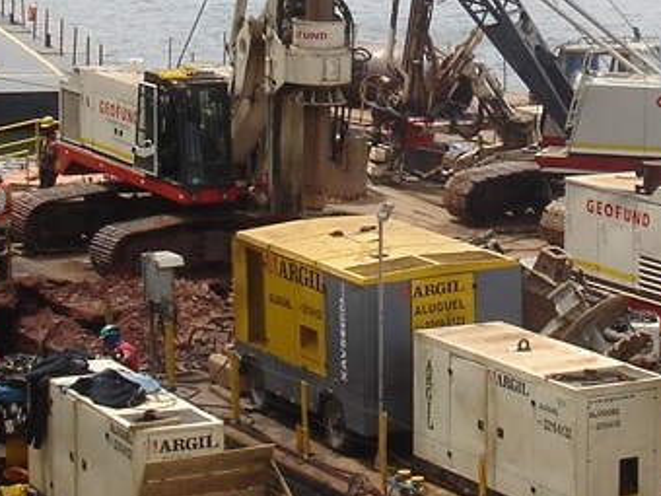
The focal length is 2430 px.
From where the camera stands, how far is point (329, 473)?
23692 millimetres

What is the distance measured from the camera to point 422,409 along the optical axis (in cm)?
2295

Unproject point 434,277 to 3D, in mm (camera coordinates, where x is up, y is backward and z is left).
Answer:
(-283, -23573, -1011)

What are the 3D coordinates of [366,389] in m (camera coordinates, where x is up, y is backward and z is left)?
(-1.38, -23.67, -0.35)

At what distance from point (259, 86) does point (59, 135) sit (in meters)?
5.88

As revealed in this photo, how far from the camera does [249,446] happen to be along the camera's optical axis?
2216 centimetres

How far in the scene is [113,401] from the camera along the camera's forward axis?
22.6m

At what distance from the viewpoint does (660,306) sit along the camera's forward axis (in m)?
28.4

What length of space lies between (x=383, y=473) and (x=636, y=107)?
14.8m

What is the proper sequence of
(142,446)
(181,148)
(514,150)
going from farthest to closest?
1. (514,150)
2. (181,148)
3. (142,446)

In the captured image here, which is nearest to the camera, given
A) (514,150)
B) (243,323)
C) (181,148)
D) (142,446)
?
(142,446)

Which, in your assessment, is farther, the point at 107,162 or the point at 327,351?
the point at 107,162

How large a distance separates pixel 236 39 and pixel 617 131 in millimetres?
6621

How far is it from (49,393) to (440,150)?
1800 cm

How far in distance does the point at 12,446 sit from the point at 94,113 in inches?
471

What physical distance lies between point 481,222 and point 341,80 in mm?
4496

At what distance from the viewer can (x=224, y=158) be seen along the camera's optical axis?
33459mm

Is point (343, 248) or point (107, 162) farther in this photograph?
point (107, 162)

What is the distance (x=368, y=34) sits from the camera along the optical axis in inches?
2960

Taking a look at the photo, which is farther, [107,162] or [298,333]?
[107,162]

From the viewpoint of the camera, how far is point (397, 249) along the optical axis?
80.0ft

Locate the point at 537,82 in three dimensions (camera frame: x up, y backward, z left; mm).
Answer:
(2845, -41757, -3564)

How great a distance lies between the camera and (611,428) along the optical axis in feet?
67.2
